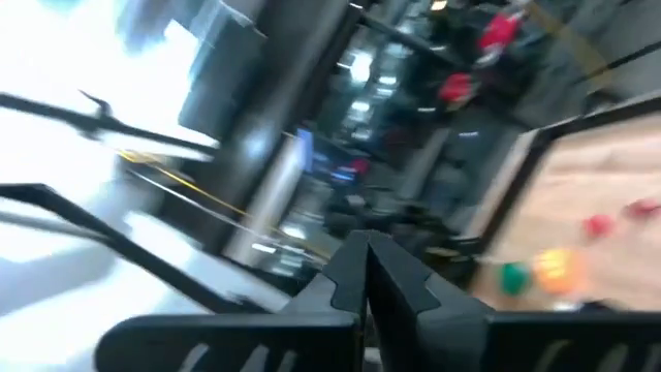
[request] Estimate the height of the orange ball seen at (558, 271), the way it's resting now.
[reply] 3.1 centimetres
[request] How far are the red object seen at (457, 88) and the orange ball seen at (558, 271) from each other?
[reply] 224.5 centimetres
